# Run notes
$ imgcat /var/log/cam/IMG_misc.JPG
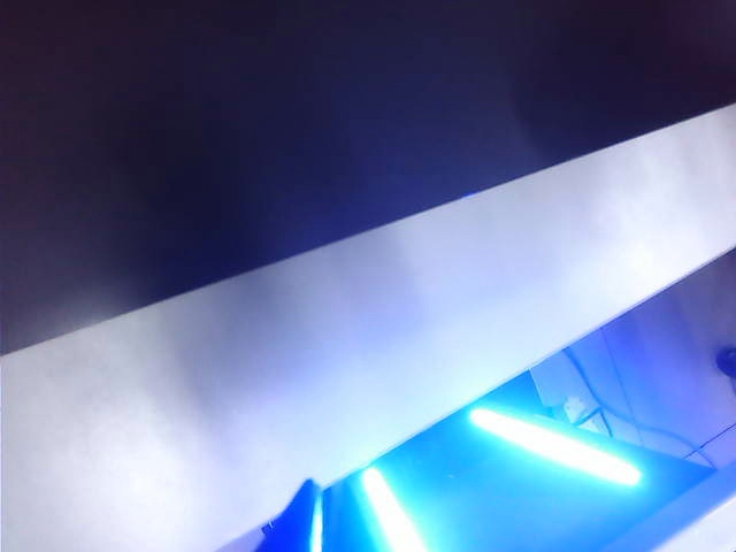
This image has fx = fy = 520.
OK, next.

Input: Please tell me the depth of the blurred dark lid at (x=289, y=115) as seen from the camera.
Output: 13.7 cm.
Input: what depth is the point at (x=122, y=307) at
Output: 13.1 cm.
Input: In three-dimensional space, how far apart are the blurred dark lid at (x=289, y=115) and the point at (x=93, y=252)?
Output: 5.9 cm.
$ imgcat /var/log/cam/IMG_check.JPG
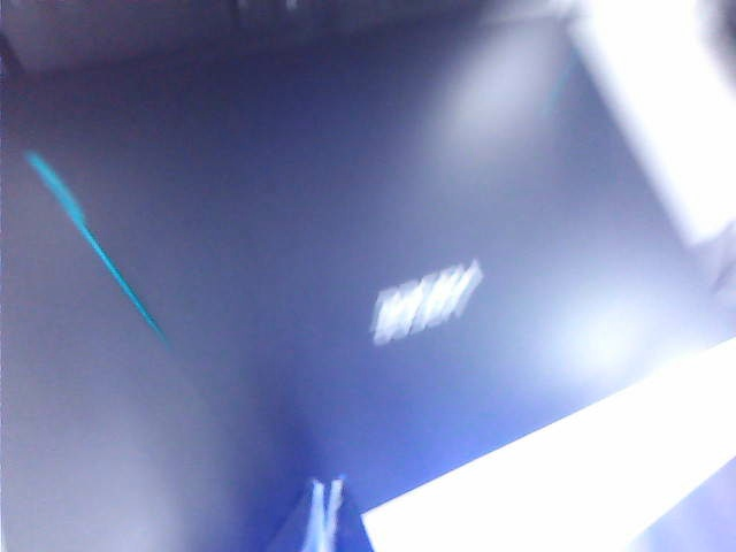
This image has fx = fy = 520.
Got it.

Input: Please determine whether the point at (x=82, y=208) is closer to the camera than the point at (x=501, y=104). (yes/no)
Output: Yes.
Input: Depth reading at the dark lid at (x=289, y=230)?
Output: 23.5 cm.
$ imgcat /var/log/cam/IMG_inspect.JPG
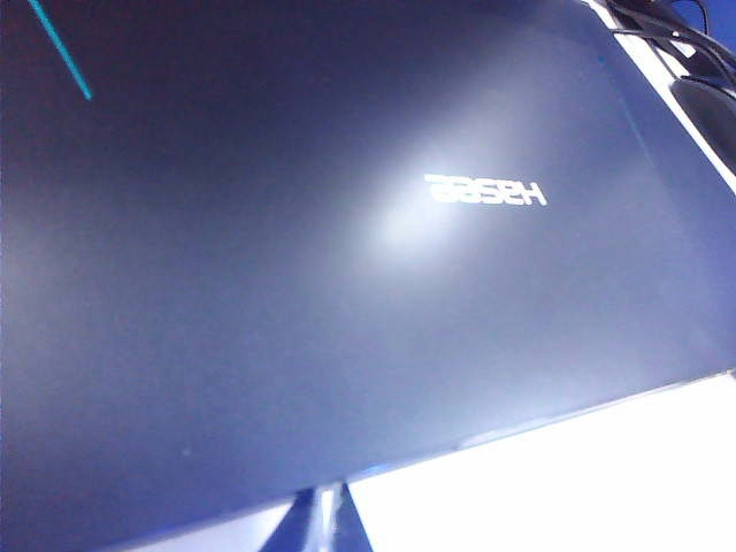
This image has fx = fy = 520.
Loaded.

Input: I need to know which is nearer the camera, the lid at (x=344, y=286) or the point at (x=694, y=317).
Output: The lid at (x=344, y=286).
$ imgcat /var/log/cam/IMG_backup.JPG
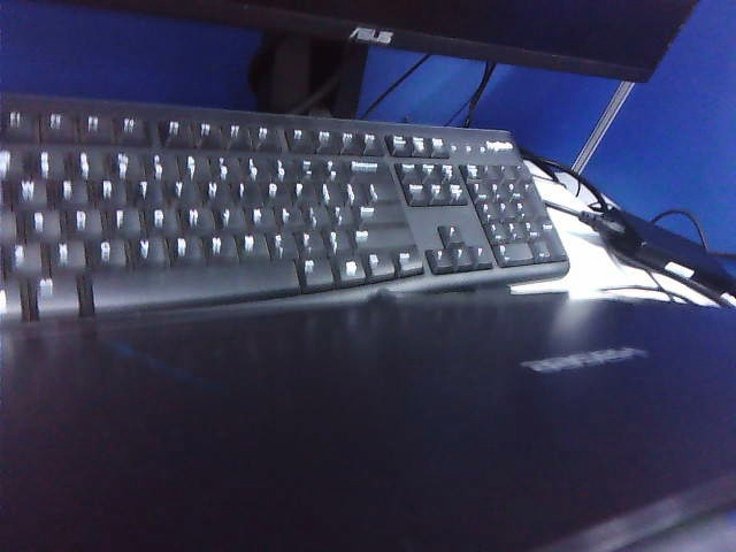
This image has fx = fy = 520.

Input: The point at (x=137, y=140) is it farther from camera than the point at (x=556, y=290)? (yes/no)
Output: No.
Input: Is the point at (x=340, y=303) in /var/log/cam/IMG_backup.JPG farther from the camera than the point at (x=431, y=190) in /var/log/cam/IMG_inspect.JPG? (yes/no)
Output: Yes.
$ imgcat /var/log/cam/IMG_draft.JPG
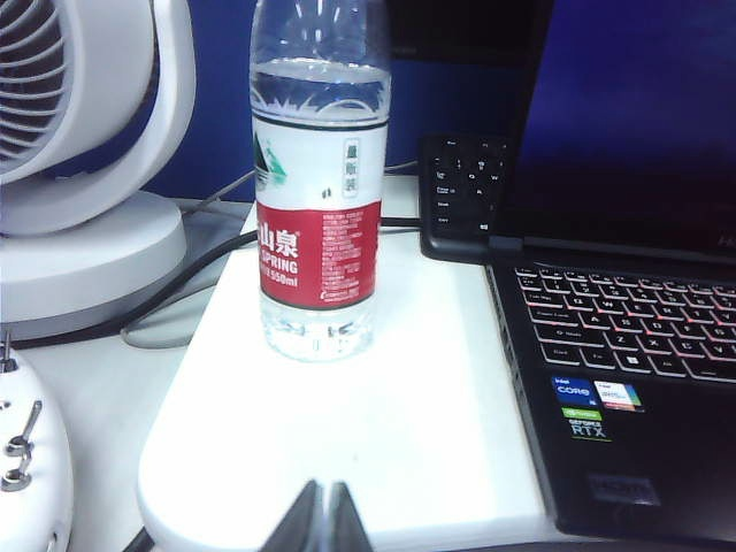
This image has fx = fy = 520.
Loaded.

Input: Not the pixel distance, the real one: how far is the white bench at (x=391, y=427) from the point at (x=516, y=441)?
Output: 5.7 cm.
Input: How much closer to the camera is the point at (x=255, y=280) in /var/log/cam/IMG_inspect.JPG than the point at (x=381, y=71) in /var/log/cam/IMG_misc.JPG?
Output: 3.1 cm.
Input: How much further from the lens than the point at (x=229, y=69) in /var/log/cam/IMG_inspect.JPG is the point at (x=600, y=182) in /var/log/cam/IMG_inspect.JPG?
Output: 5.7 cm.
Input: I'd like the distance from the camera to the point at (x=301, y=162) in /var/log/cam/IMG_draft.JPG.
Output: 22.8 cm.
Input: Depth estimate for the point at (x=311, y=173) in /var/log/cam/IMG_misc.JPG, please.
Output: 14.0 cm.
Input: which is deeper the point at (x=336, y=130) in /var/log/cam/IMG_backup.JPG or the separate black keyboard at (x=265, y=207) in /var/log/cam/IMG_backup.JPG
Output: The point at (x=336, y=130) in /var/log/cam/IMG_backup.JPG.
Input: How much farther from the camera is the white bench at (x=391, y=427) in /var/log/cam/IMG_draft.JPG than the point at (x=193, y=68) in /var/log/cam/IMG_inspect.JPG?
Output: 10.5 cm.
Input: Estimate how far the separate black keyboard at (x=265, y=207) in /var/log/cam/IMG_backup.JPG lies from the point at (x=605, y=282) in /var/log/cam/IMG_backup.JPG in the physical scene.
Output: 30.5 cm.
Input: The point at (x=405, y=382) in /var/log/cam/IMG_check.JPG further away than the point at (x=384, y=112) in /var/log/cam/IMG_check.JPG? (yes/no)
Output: No.
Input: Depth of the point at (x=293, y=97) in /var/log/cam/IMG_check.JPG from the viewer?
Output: 25.7 cm.
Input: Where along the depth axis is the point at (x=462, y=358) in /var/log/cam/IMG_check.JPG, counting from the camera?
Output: 23.3 cm.
